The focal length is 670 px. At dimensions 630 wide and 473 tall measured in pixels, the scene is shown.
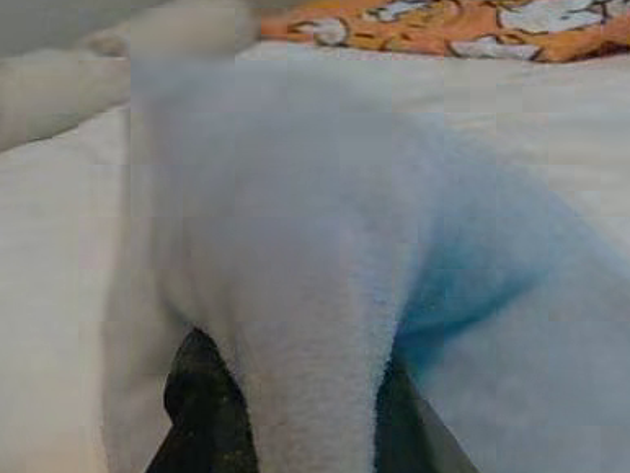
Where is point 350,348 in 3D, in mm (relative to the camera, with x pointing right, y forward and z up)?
(3, 66, -11)

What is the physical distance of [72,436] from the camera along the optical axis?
39.3cm

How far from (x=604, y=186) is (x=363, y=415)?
56.5 centimetres

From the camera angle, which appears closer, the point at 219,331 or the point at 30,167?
the point at 219,331

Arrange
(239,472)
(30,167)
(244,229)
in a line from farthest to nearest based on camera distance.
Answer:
(30,167)
(244,229)
(239,472)

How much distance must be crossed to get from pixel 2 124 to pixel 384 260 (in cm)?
100.2

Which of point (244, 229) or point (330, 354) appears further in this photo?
point (244, 229)

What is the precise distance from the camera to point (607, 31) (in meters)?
0.827

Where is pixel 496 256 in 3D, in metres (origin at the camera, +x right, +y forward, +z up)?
(0.028, 0.106, -0.003)

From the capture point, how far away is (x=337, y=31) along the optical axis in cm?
113.1

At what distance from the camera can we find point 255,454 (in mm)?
62

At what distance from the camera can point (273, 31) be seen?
4.056 ft

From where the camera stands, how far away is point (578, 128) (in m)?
0.684

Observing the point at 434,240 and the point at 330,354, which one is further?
the point at 434,240

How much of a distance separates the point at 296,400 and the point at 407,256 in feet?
0.095

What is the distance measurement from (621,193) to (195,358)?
0.550 metres

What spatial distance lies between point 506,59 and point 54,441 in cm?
73.5

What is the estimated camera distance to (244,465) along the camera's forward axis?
0.061 meters

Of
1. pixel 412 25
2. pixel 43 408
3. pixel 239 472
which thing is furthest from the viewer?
pixel 412 25

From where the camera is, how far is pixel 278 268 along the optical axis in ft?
0.247

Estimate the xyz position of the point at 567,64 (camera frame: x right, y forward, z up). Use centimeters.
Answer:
(29.3, 83.9, 20.0)

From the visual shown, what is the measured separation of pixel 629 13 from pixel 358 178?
0.839 m

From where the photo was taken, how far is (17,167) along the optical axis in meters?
0.889
